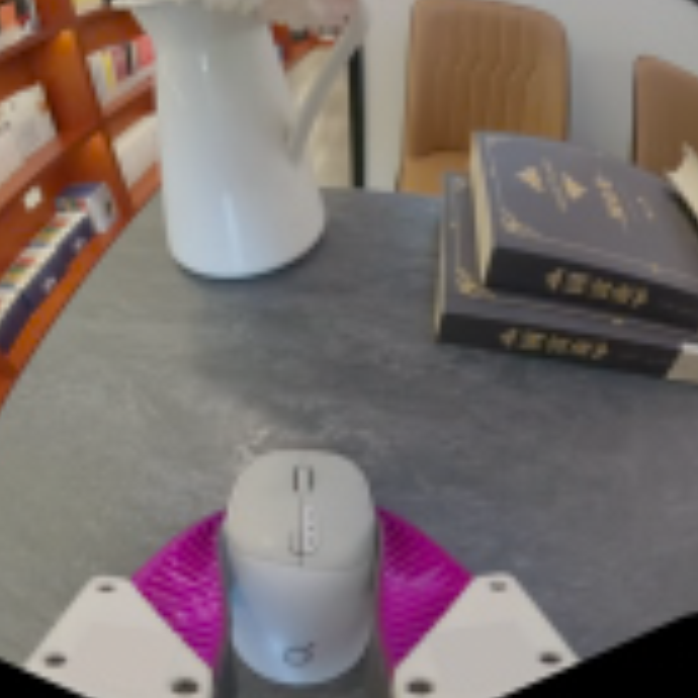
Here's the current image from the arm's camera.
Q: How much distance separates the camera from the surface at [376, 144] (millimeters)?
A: 1236 millimeters.
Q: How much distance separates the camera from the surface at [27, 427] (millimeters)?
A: 230 millimeters.
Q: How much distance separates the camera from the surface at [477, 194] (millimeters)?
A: 297 millimeters.
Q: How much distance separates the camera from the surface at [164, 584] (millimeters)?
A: 95 millimeters.
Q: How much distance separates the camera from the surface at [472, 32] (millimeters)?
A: 825 millimeters.
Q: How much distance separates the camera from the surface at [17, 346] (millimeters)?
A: 1160 millimeters.
